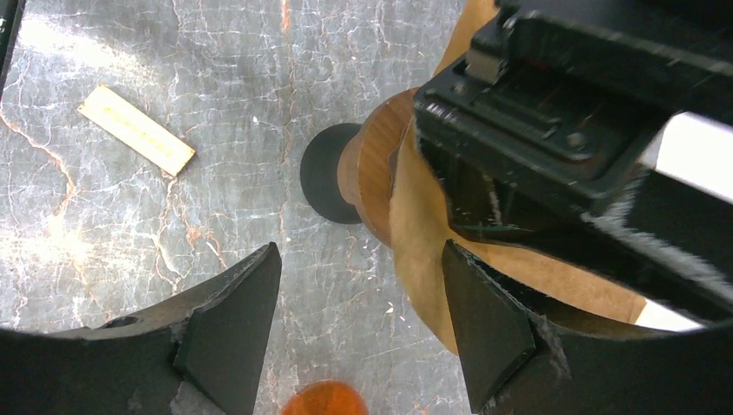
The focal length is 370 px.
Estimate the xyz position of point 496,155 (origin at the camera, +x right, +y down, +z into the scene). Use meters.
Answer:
(0.029, -0.012, 0.081)

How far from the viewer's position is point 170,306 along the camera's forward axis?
0.278 ft

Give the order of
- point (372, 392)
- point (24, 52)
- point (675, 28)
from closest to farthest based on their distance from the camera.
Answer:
point (675, 28) < point (24, 52) < point (372, 392)

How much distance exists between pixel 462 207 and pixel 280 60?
0.243m

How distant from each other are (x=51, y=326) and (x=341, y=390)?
0.793 ft

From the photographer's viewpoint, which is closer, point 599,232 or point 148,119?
point 599,232

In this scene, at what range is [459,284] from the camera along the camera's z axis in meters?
0.122

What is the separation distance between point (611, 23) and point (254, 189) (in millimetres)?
284

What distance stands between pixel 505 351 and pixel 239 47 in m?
0.304

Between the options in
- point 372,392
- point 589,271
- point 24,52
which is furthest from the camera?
point 372,392

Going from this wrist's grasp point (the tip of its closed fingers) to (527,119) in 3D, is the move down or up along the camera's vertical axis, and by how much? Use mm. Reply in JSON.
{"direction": "up", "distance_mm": 36}

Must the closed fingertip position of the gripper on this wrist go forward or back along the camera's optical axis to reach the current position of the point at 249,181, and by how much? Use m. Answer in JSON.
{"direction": "forward", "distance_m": 0.165}

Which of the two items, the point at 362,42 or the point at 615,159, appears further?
the point at 362,42

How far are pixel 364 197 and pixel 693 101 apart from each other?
0.491 feet

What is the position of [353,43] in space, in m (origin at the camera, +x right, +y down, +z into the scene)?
(-0.010, -0.150, 0.339)

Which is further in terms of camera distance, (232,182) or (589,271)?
(232,182)

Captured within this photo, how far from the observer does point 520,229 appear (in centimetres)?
12.0

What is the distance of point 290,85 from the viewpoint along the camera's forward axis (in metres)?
0.321

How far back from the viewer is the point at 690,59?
0.206 feet

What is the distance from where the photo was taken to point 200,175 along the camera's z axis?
0.299 m

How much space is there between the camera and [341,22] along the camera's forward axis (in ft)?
1.094

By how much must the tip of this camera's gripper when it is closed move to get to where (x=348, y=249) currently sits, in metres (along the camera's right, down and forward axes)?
(-0.014, 0.022, 0.205)

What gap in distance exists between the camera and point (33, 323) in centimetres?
26.5

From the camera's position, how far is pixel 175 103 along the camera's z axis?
0.288 metres

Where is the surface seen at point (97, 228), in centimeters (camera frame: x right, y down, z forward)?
(-19.9, 1.5, 27.5)

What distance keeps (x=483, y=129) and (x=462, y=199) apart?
0.170 feet

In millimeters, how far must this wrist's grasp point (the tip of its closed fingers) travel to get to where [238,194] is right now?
195
